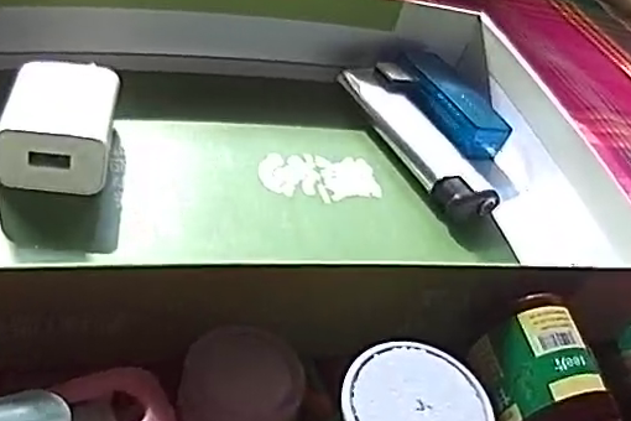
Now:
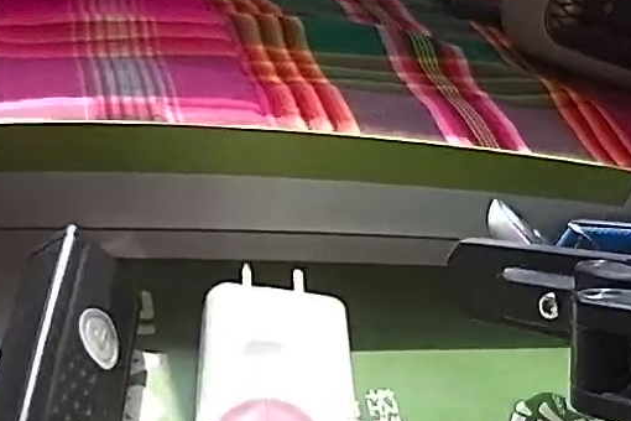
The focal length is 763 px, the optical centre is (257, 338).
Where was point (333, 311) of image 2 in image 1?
[110, 76]
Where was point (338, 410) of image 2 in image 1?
[98, 127]
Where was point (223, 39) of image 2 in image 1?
out of view
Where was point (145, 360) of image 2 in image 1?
out of view
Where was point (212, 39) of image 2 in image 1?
out of view
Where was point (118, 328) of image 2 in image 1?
out of view
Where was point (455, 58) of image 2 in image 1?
out of view
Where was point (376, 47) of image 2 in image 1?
out of view
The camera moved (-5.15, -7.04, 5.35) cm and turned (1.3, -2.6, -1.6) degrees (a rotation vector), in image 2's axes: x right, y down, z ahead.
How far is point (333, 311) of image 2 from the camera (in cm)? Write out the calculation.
Same point in image 1: (110, 76)
Lens distortion: too large to triangulate
Estimated depth ≈ 16.9 cm
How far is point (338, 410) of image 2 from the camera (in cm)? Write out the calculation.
Same point in image 1: (98, 127)
Lens distortion: too large to triangulate
Estimated depth ≈ 14.9 cm
